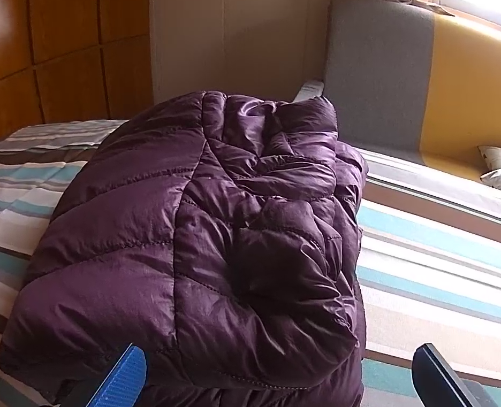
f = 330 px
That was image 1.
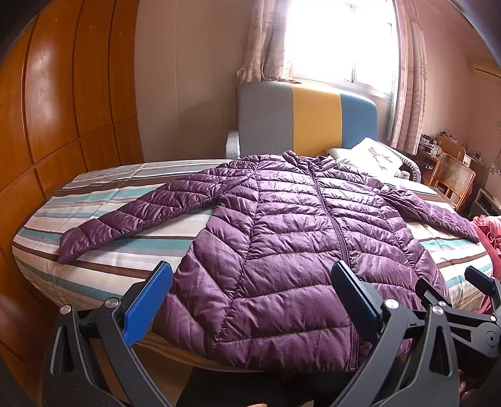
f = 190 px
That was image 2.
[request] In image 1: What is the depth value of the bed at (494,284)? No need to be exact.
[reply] 0.27 meters
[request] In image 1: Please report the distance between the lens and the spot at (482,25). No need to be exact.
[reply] 0.89 meters
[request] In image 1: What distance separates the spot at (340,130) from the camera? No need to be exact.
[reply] 1.12 meters
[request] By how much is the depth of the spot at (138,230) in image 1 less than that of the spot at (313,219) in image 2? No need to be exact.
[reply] 0.16 meters
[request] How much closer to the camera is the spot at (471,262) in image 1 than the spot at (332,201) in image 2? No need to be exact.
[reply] 0.10 meters
